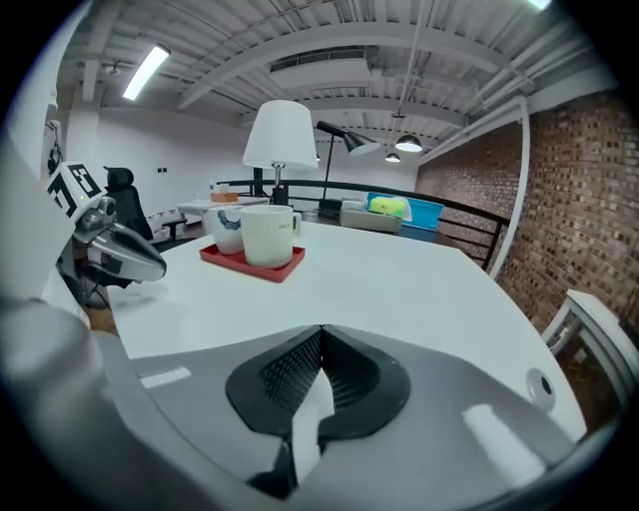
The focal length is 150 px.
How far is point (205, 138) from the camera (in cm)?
265.5
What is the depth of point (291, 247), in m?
0.259
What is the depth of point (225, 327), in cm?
13.7
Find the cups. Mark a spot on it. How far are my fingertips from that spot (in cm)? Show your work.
Where the fingertips would meet: at (312, 321), depth ≈ 10.7 cm
Cups: at (269, 236), depth ≈ 22.0 cm
Ahead = object depth - fingertip depth = 22.0 - 10.7 = 11.3 cm
Right of the fingertips ≈ -7.3 cm
Down from the fingertips ≈ -7.5 cm
Distance = √(ahead² + right² + down²) = √(11.3² + (-7.3)² + (-7.5)²) = 15.4 cm
